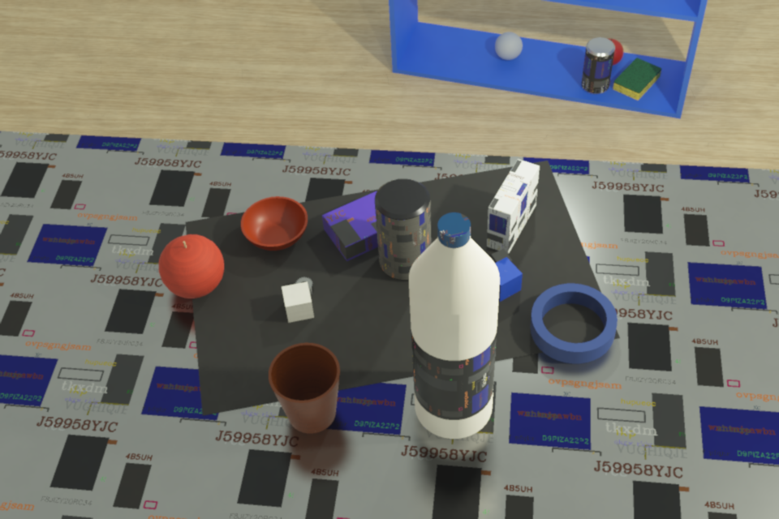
Tell me how far into the scene the spot at [534, 323] sits, measured from the camera. Use feet. around 4.1 ft
How far apart are the can near [402, 225] and the box near [512, 206] in real space, point to point in feet? around 0.5 ft
The box near [512, 206] vs the spot at [418, 293], which is nearer the lens? the spot at [418, 293]
How much distance separates the camera from the block near [298, 302] in feet? around 4.1 ft
Let me know the depth of the spot at [170, 478]. Use feet. around 3.8 ft
